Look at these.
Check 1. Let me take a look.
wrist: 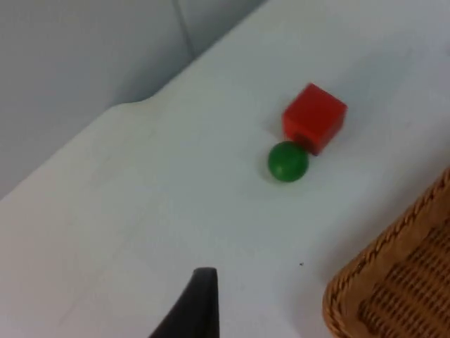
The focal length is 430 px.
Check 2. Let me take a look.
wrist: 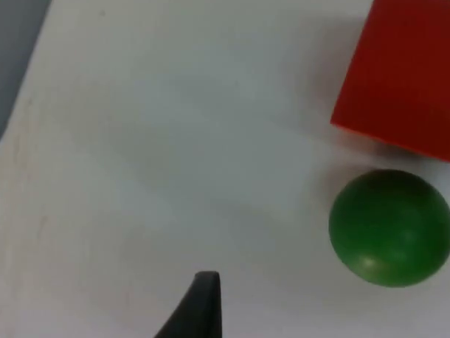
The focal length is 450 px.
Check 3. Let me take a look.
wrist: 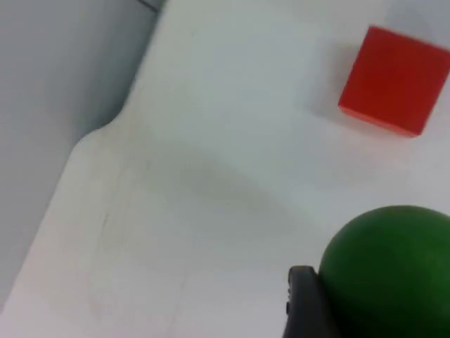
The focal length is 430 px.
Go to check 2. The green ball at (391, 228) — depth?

Roughly 15.9 cm from the viewpoint.

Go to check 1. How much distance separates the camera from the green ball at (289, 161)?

Roughly 44.7 cm.

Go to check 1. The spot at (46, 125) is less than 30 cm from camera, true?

no

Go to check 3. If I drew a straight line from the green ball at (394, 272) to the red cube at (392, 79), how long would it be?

~16.9 cm

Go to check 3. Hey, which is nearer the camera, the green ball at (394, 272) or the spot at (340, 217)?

That's the green ball at (394, 272).

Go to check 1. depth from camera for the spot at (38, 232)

I'd estimate 50.3 cm.

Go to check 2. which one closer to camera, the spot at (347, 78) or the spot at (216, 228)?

The closer one is the spot at (347, 78).

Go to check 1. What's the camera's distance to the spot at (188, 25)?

Depth: 56.1 cm.

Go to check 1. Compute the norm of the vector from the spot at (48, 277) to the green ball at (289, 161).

My estimate is 29.3 cm.

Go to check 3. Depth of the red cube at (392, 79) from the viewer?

Depth: 24.0 cm.

